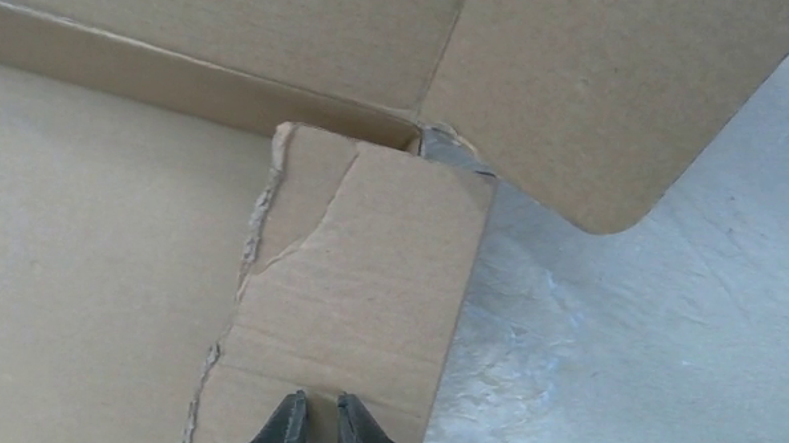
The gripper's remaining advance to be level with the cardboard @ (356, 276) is 19 mm.
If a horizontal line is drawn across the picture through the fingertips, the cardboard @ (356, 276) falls above it.
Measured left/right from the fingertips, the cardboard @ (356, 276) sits 8 mm right.
